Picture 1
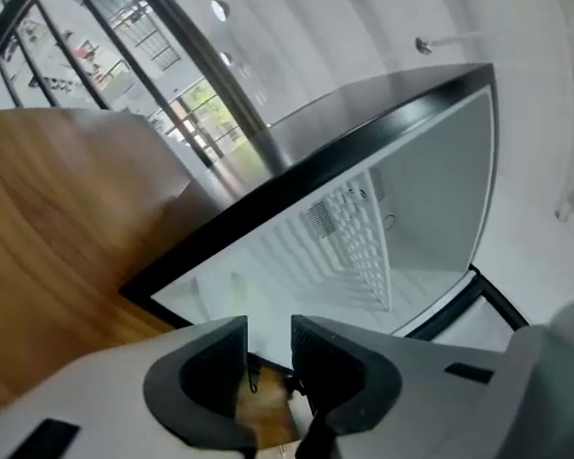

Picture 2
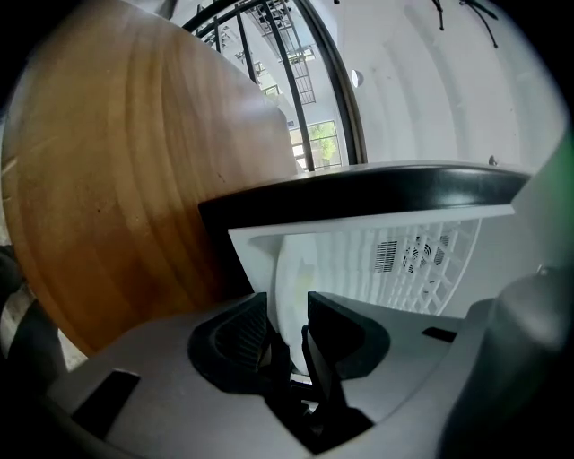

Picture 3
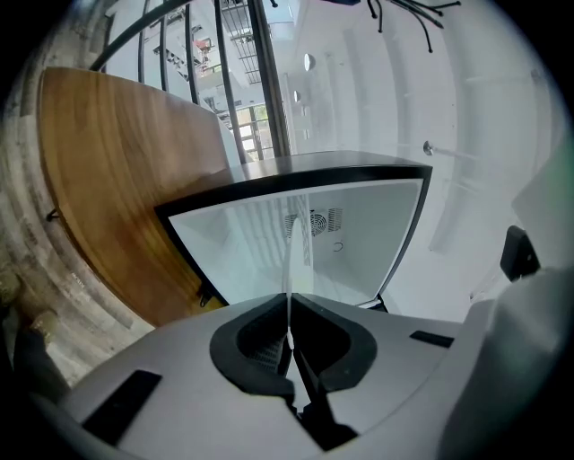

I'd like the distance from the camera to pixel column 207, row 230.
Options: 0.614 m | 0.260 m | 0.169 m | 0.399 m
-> 0.260 m
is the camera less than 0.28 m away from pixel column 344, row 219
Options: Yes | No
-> No
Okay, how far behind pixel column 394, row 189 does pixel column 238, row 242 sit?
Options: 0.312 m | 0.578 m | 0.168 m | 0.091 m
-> 0.168 m
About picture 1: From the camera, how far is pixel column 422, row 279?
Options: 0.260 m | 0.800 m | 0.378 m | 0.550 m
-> 0.378 m
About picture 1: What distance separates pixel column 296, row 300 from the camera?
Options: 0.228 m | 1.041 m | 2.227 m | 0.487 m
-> 0.487 m
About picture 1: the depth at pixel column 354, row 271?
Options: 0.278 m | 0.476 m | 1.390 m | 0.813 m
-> 0.476 m
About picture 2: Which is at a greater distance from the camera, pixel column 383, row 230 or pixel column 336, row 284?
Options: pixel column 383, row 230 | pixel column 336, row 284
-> pixel column 336, row 284
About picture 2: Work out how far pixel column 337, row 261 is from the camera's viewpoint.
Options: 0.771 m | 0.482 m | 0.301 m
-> 0.301 m
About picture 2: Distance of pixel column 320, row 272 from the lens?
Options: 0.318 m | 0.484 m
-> 0.318 m
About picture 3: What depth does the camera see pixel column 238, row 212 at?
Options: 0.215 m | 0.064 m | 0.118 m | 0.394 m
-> 0.394 m
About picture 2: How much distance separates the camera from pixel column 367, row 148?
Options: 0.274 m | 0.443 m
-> 0.443 m
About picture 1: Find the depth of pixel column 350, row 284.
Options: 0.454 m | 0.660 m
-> 0.454 m
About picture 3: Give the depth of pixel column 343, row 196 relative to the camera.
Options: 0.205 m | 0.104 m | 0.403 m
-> 0.403 m
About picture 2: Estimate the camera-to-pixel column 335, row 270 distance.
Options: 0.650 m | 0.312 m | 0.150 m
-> 0.312 m
